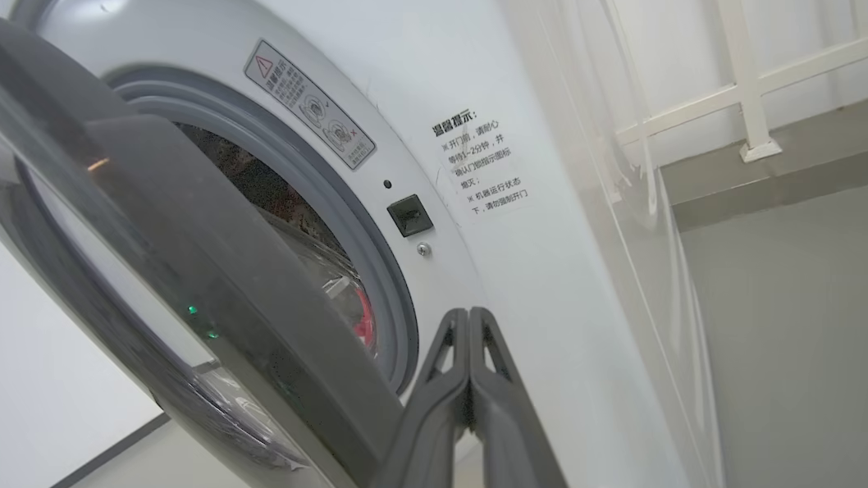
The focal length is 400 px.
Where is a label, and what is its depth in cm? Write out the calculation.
Position in the image: (271, 69)
Edges: (252, 54), (367, 156)
Size in pixels = √((367 - 252)² + (156 - 54)²) = 154 px
Actual size ≈ 8.0 cm
Distance = focal length × actual size / size in pixels = 400 × 8.0 / 154 = 20.8 cm
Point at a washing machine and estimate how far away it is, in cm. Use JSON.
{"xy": [253, 143], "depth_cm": 23.7}
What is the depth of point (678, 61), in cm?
84.7
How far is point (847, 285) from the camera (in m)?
0.56
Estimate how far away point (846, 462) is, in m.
0.39
